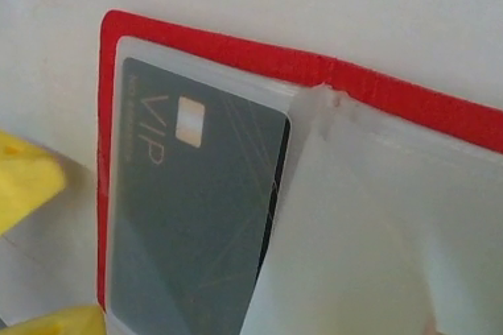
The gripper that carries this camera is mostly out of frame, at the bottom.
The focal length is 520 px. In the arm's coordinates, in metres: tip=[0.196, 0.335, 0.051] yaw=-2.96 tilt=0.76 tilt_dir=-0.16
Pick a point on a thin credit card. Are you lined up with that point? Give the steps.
Thin credit card: at (198, 161)
Spot straight below the gripper: (327, 259)
Offset right in the image ~ -0.029 m
Offset up in the image ~ 0.021 m
Image right, in the arm's axes = (cos(yaw), sin(yaw)) = (cos(-2.96), sin(-2.96)) = (-0.984, -0.181)
Image up, in the arm's axes = (-sin(yaw), cos(yaw)) = (0.181, -0.984)
Move = offset right * image right + offset up * image up = -0.029 * (-0.984, -0.181) + 0.021 * (0.181, -0.984) = (0.032, -0.015) m
Target = tip + move = (0.196, 0.335) + (0.032, -0.015) = (0.228, 0.320) m
Length of the move = sqrt(0.032**2 + (-0.015)**2) = 0.035 m
Lined up (within 0.02 m)? 0.035 >= 0.02, so no
